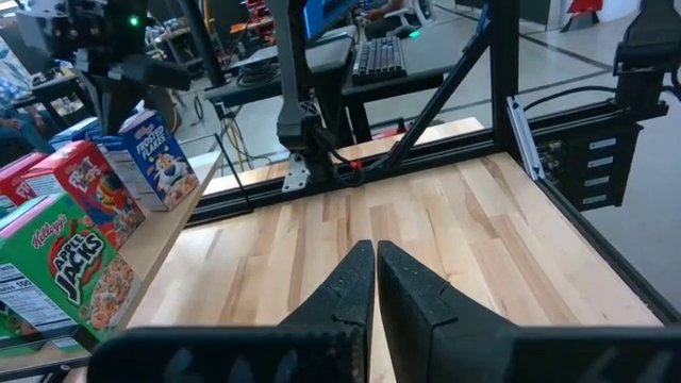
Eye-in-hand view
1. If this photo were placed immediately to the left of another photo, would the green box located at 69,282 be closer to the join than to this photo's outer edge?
No
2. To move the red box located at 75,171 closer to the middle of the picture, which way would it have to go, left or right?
Right
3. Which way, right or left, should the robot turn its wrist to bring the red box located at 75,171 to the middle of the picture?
Left
